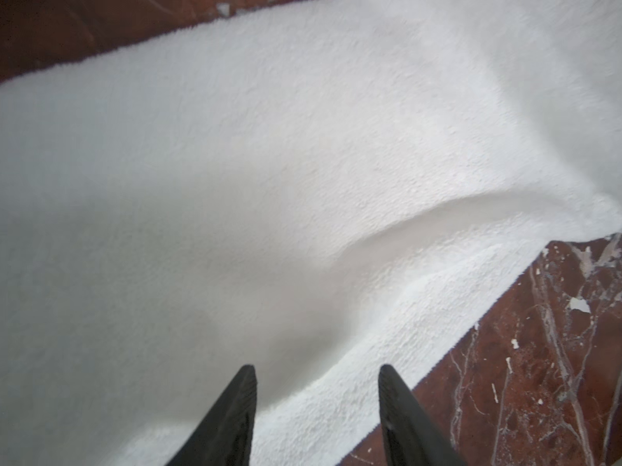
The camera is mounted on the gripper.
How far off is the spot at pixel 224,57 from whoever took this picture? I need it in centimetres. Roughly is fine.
12 centimetres.
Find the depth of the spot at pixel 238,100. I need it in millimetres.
122 millimetres.
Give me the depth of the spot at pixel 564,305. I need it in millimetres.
200 millimetres.
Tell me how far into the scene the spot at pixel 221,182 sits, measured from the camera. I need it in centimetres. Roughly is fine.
12 centimetres.
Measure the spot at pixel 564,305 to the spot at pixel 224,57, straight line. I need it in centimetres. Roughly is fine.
28 centimetres.
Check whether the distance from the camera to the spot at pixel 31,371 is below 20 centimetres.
Yes.
